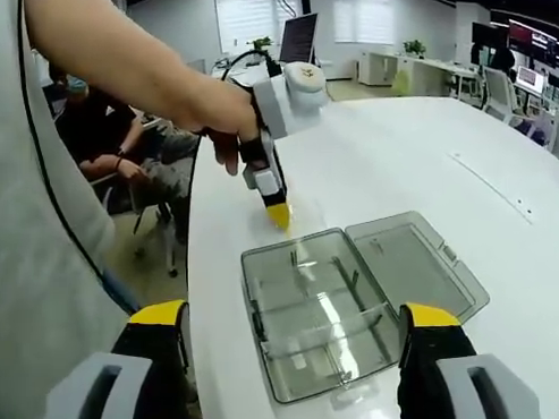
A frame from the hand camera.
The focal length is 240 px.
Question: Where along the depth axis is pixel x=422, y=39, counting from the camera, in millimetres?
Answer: About 3468 mm from the camera.

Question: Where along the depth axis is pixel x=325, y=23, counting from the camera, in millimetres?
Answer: About 3333 mm from the camera.

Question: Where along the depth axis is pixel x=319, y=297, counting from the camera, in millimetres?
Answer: About 250 mm from the camera.

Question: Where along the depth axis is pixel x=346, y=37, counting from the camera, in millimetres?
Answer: About 3532 mm from the camera.

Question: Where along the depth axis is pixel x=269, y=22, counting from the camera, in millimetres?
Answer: About 3085 mm from the camera.

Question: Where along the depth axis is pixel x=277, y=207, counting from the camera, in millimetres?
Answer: About 288 mm from the camera.

